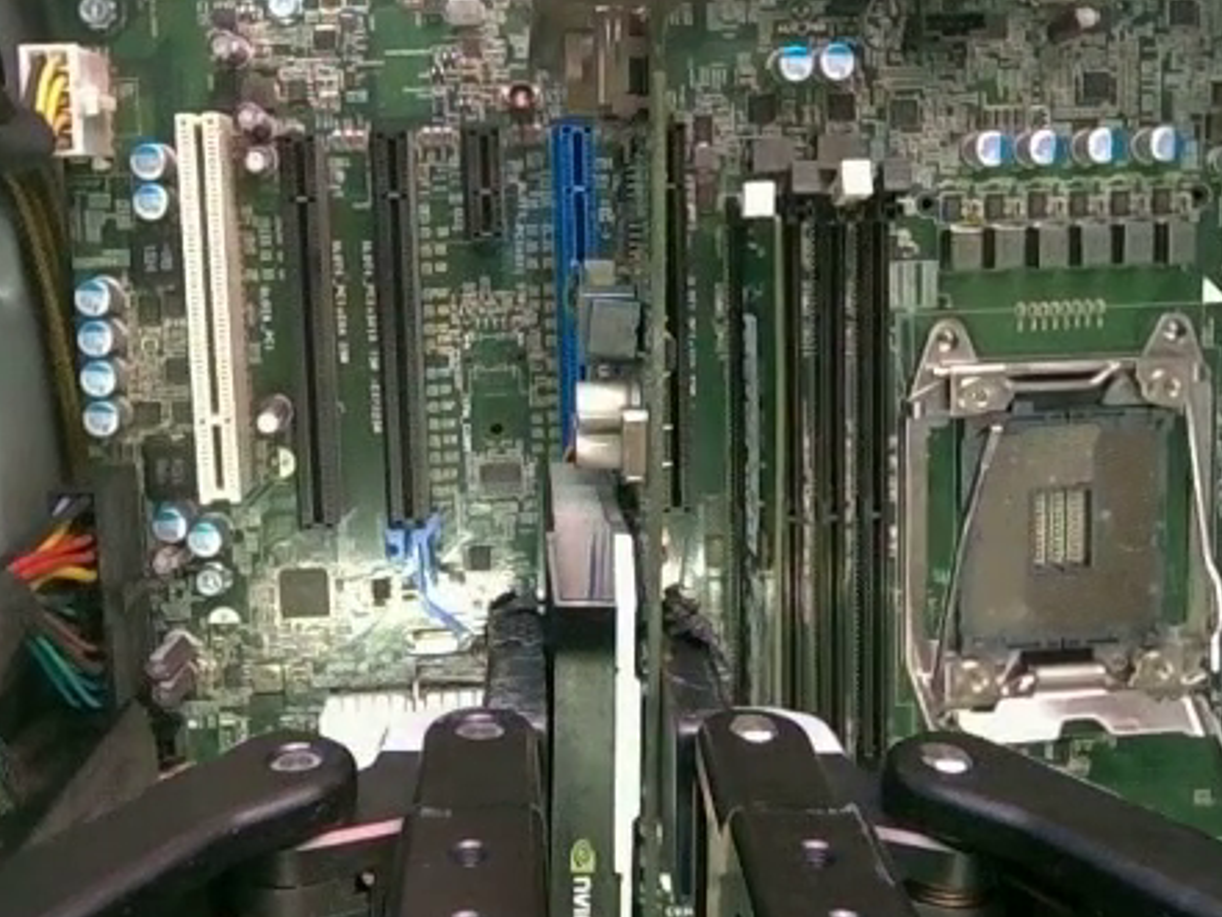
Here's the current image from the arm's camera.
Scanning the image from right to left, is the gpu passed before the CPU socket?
No
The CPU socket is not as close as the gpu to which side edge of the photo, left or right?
Left
